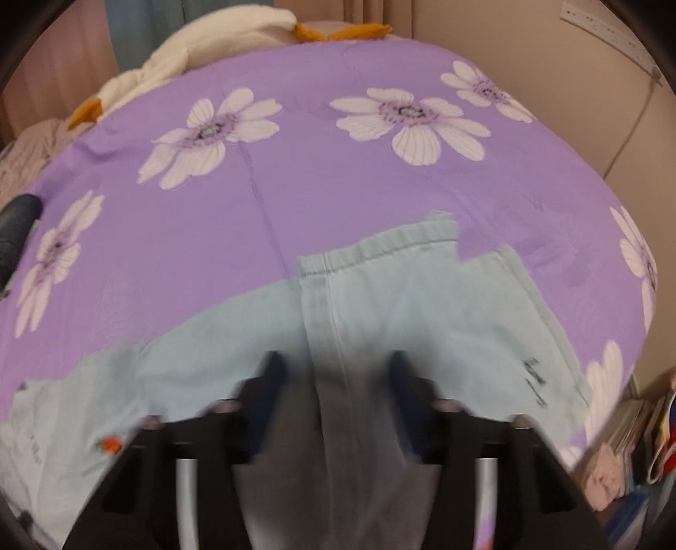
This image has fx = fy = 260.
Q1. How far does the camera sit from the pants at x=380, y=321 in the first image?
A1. I'd say 14.2 cm.

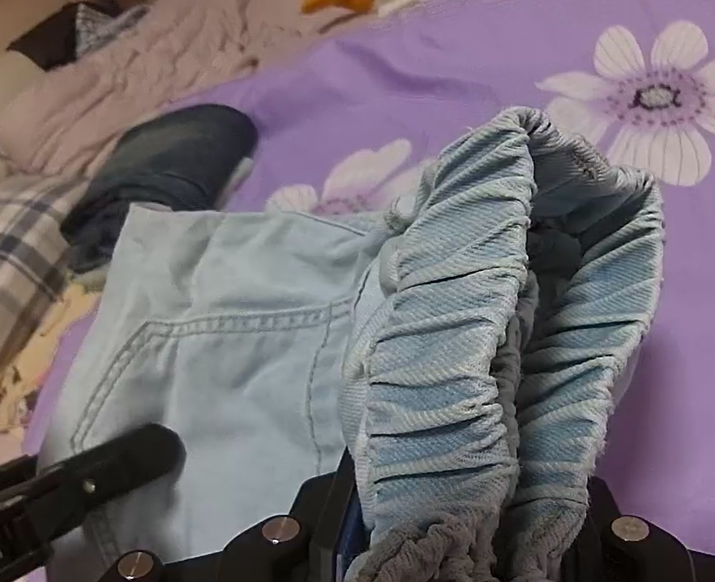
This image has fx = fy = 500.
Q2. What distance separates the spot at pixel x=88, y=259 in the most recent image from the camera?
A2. 59.5 cm.

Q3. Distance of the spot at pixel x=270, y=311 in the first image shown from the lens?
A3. I'd say 15.2 cm.

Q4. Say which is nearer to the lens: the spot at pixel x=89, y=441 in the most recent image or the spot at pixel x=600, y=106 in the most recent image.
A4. The spot at pixel x=89, y=441 in the most recent image, it seems.

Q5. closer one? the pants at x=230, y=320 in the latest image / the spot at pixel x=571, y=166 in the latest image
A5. The nearer one is the spot at pixel x=571, y=166 in the latest image.

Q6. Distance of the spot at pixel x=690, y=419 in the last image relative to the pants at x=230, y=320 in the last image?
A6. They're about 20.3 cm apart.

